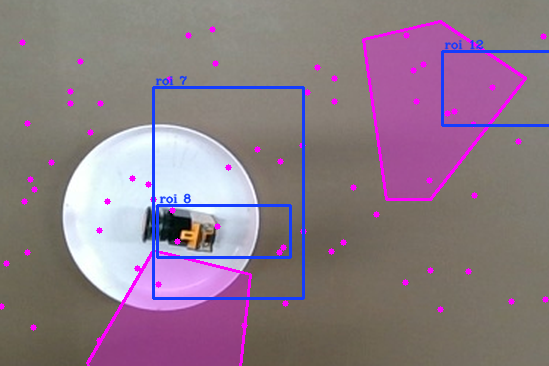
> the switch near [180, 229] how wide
For the switch near [180, 229], the width is 3.3 centimeters.
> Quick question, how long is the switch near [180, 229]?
At full length, the switch near [180, 229] measures close to 6.5 centimeters.
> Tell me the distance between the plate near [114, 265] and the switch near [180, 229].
The direct distance between the plate near [114, 265] and the switch near [180, 229] works out to 9.0 centimeters.
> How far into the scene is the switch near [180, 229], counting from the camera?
The depth at the switch near [180, 229] is 52.6 centimeters.
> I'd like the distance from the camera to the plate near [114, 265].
The distance from the camera to the plate near [114, 265] comes out to 56.3 centimeters.
